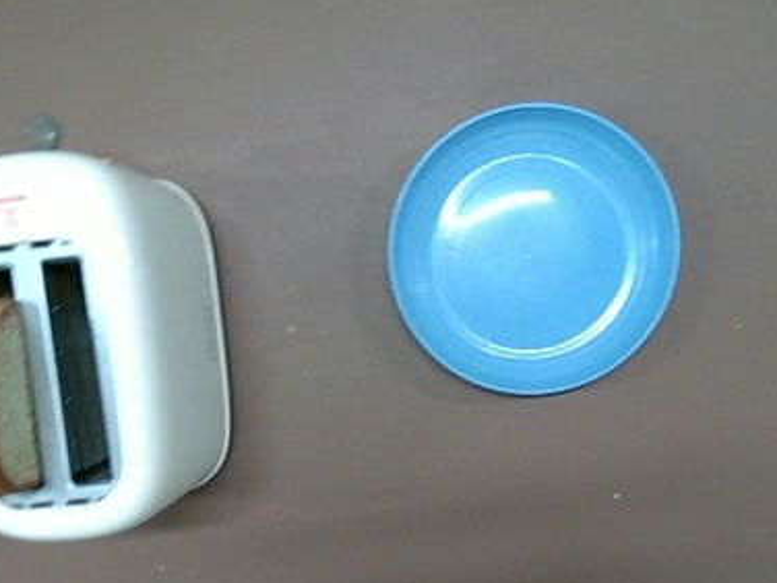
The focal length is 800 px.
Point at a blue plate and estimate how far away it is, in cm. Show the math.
Location: (534, 247)
Edge pixels: (387, 249), (680, 249)
Apparent size = 680 - 387 = 293 px
Physical size ~ 19.9 cm
Depth = focal length * physical size / apparent size = 800 * 19.9 / 293 = 54.3 cm
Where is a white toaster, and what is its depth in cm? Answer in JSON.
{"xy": [160, 346], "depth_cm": 46.0}
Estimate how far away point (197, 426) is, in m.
0.522
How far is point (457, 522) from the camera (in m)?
0.603
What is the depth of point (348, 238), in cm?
58.3
